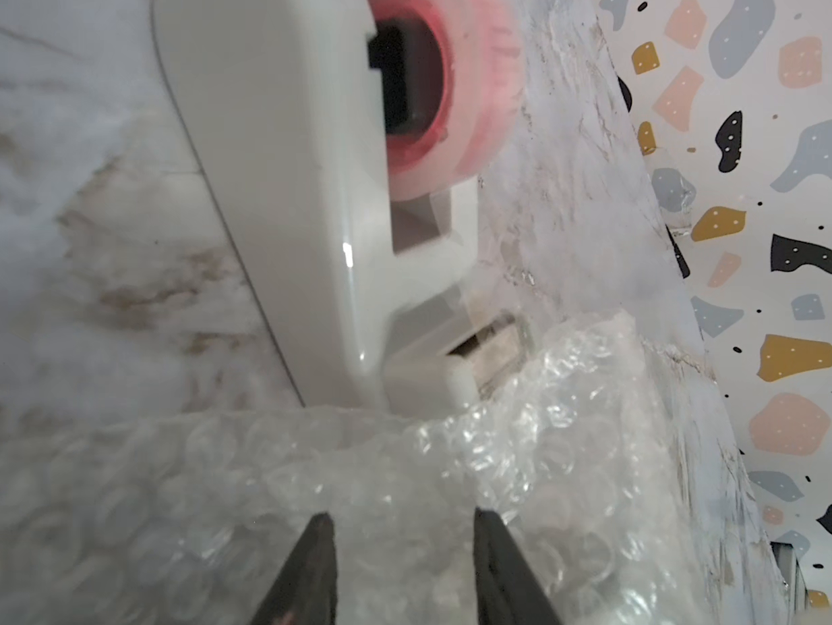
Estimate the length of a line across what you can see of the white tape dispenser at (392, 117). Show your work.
Real size ~ 7.2 cm
Opposite edges: (209, 192), (523, 65)
Size in pixels = sqrt((523 - 209)**2 + (192 - 65)**2) = 339 px
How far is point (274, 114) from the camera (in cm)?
8.4
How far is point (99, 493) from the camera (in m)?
0.081
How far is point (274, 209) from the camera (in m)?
0.091
